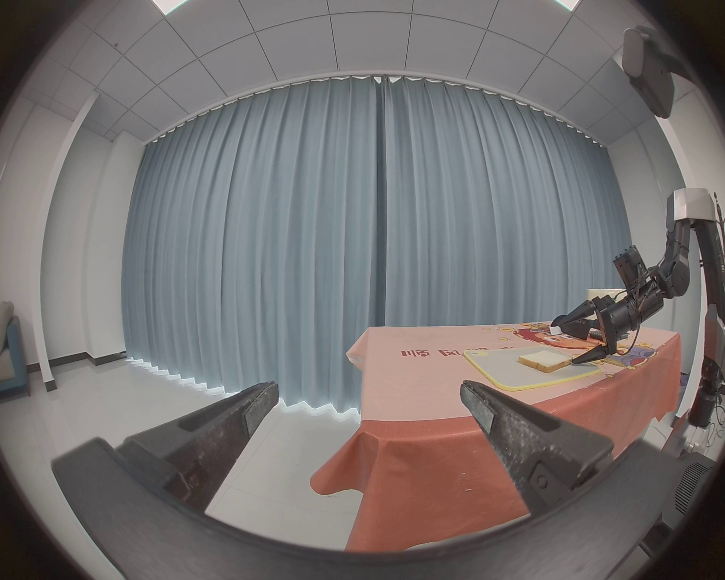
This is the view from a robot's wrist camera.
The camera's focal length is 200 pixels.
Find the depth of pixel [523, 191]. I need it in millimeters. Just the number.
1189
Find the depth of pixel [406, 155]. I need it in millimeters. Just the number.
1242
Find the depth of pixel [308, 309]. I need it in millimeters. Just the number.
1274
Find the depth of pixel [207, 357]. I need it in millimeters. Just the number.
1307
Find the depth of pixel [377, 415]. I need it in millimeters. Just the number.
211
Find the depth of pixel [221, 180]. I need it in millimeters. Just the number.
1312
